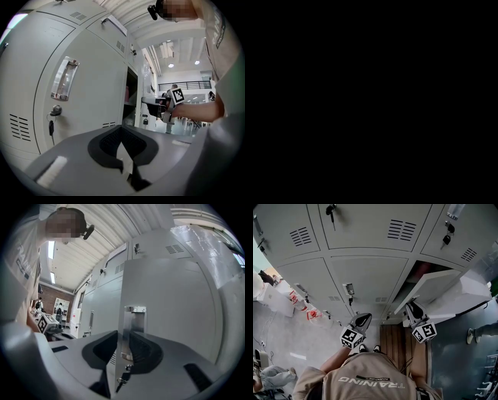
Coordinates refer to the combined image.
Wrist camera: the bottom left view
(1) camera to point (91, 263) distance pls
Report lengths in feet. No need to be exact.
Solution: 6 feet
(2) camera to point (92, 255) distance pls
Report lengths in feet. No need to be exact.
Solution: 5 feet
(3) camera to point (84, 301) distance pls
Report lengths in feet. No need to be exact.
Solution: 2 feet
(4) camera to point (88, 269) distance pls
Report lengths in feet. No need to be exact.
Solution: 7 feet
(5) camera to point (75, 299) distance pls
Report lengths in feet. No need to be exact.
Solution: 11 feet
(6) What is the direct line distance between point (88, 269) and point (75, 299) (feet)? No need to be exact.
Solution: 8 feet
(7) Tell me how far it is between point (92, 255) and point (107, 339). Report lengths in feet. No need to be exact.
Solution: 8 feet
